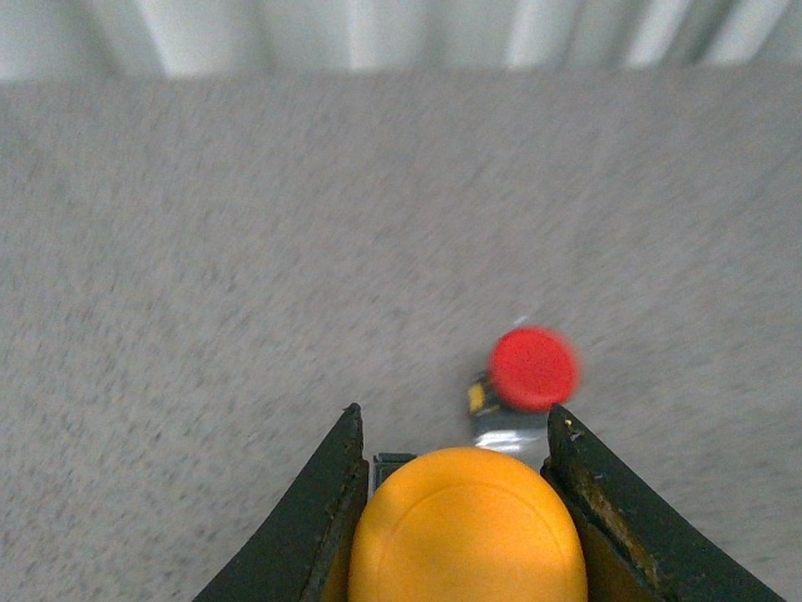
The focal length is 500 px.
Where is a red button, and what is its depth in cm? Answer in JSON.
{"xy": [531, 373], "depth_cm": 20.9}
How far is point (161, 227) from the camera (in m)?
0.34
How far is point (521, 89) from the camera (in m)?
0.43
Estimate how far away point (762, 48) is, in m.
0.47
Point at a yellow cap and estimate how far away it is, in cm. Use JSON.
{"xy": [466, 526], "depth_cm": 7.5}
